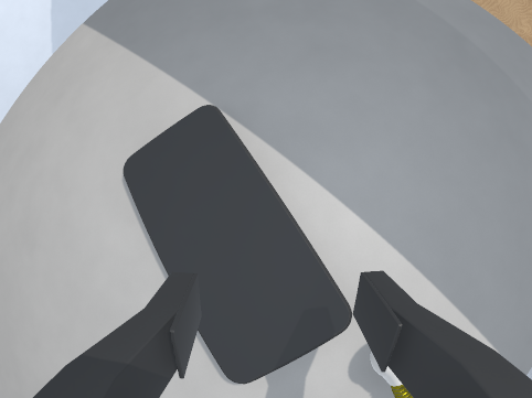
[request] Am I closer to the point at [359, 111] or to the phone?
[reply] phone
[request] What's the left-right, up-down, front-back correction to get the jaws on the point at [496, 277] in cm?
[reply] 13.7 right, 1.1 down, 1.6 forward
